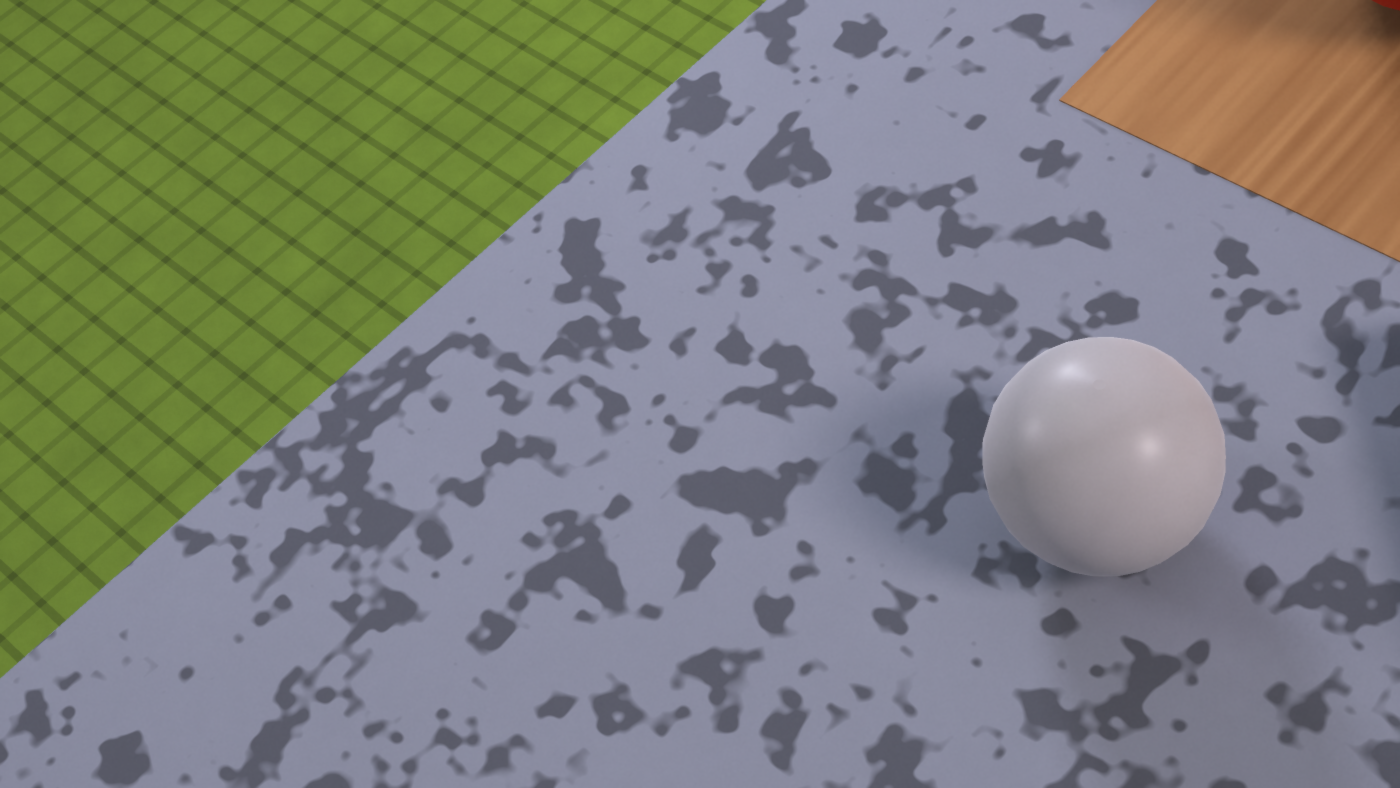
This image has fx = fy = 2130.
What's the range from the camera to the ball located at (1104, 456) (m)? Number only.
0.334

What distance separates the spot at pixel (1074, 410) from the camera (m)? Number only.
0.337

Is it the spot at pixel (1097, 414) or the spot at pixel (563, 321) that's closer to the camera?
spot at pixel (1097, 414)

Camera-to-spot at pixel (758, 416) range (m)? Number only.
0.397

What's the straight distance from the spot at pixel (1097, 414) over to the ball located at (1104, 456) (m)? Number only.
0.007

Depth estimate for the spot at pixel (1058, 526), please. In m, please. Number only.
0.340

